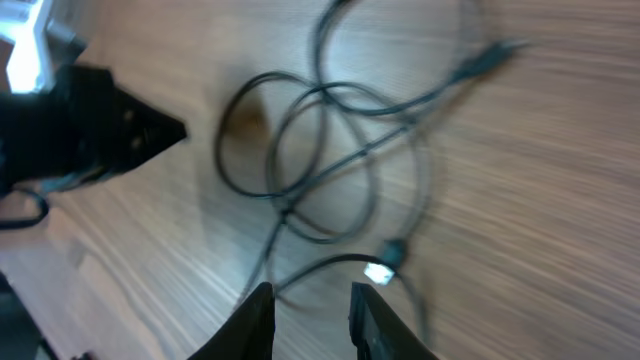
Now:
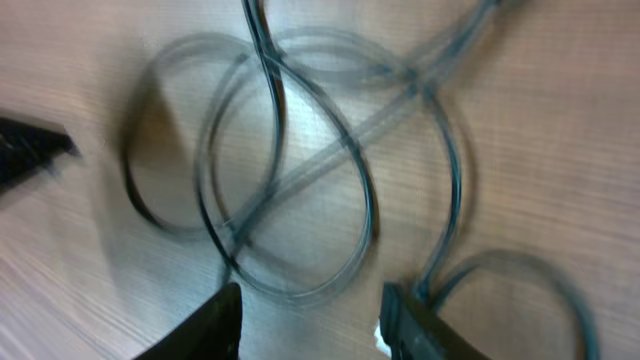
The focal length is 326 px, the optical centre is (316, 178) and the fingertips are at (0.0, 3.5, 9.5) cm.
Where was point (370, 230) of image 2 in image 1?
[369, 209]
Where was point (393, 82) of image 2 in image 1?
[394, 121]
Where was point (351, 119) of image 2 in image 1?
[367, 138]
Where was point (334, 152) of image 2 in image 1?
[353, 158]
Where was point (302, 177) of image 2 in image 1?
[332, 171]
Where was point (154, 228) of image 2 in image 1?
[234, 192]
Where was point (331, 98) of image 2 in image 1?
[357, 124]
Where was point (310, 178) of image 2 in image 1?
[337, 172]
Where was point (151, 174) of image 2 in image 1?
[235, 156]
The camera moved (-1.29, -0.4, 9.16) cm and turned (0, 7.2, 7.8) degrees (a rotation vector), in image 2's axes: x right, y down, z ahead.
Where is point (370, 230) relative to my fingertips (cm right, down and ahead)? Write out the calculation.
Match in image 1: (369, 209)
Lens distortion: small
Corrected for the turn = (369, 209) rotated by (0, -7.2, -7.8) degrees = (331, 204)
Shift in x = 331 - 370 = -39 px
Pixels from centre = 331 - 316 = 15 px
Depth = (focal length × move right - pixels from centre × move ahead) / shift = (326 × (-1.29) - 15 × 9.16) / (-39) = (-420.54 - 137.4) / (-39) = -557.94 / (-39) = 14.3 cm
Right of the camera = (x - centre x) × depth / focal length = (370 - 316) × 14.3 / 326 = 2.4 cm
Down from the camera = (y - centre y) × depth / focal length = (230 - 178) × 14.3 / 326 = 2.3 cm
Offset = (right, down, depth) - fingertips = (2.4, 2.3, 14.3) - (0.0, 3.5, 9.5) = (2.4, -1.2, 4.8) cm
Between the fingers? no
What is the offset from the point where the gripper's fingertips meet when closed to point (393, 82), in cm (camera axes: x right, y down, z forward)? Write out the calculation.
Match in image 1: (394, 121)
Lens distortion: small
Corrected for the turn = (394, 121) rotated by (0, -7.2, -7.8) degrees = (344, 115)
Shift in x = 344 - 393 = -49 px
Pixels from centre = 344 - 316 = 28 px
Depth = (focal length × move right - pixels from centre × move ahead) / shift = (326 × (-1.29) - 28 × 9.16) / (-49) = (-420.54 - 256.48) / (-49) = -677.02 / (-49) = 13.8 cm
Right of the camera = (x - centre x) × depth / focal length = (393 - 316) × 13.8 / 326 = 3.3 cm
Down from the camera = (y - centre y) × depth / focal length = (82 - 178) × 13.8 / 326 = -4.1 cm
Offset = (right, down, depth) - fingertips = (3.3, -4.1, 13.8) - (0.0, 3.5, 9.5) = (3.3, -7.6, 4.3) cm
Between the fingers? no
